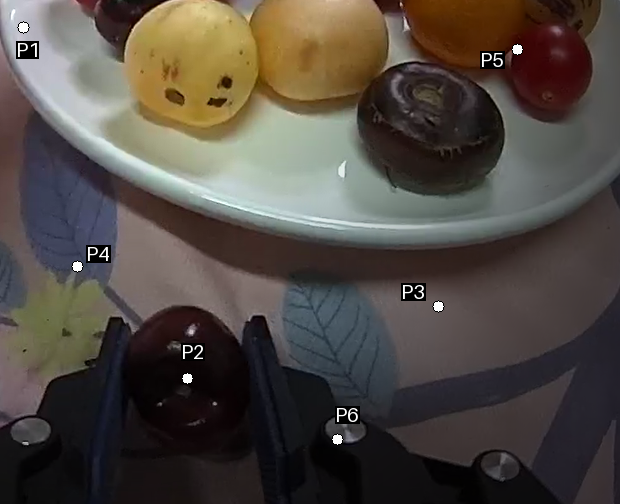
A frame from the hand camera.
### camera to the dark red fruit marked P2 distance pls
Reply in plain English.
Looks like 104 millimeters.

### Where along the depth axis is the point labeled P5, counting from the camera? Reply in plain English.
It's about 163 millimeters away.

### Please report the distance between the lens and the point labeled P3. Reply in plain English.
Roughly 144 millimeters.

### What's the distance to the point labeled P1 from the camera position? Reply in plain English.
I'd estimate 139 millimeters.

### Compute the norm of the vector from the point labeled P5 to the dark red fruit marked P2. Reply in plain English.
Around 151 millimeters, point to point.

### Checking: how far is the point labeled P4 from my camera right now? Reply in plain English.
Depth: 135 millimeters.

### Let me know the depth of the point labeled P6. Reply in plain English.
Maybe 80 millimeters.

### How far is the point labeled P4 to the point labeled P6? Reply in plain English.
92 millimeters

